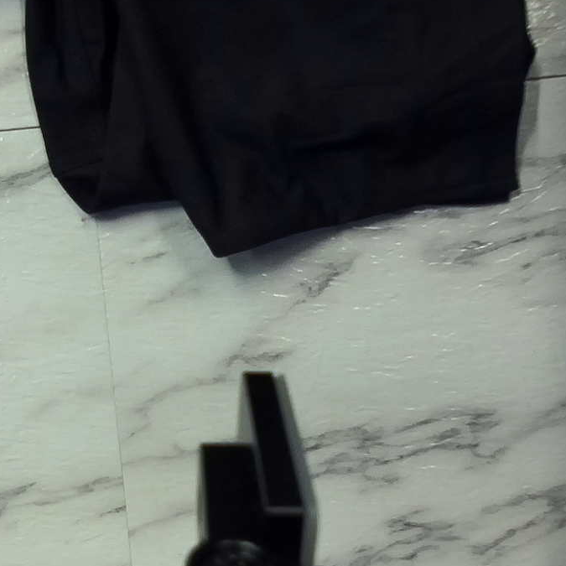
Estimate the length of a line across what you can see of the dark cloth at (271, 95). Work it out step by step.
Actual size ≈ 24.7 cm
Edges: (33, 95), (521, 95)
Size in the image = 521 - 33 = 488 px
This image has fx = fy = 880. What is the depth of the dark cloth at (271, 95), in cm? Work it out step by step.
Distance from the camera = focal length * actual size / size in the image = 880 * 24.7 / 488 = 44.5 cm
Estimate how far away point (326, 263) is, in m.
0.47
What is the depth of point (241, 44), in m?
0.44
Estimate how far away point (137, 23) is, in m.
0.43
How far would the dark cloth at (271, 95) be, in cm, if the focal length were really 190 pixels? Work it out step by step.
Distance from the camera = focal length * actual size / size in the image = 190 * 24.7 / 488 = 9.6 cm
